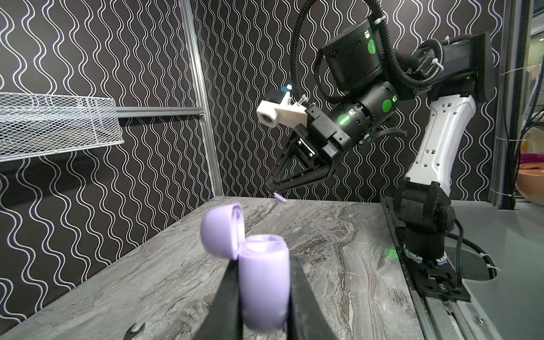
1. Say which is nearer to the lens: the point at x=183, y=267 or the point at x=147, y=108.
The point at x=183, y=267.
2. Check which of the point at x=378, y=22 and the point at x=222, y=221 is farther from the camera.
The point at x=378, y=22.
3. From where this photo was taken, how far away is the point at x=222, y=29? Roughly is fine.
80 cm.
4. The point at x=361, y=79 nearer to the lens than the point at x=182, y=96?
Yes.
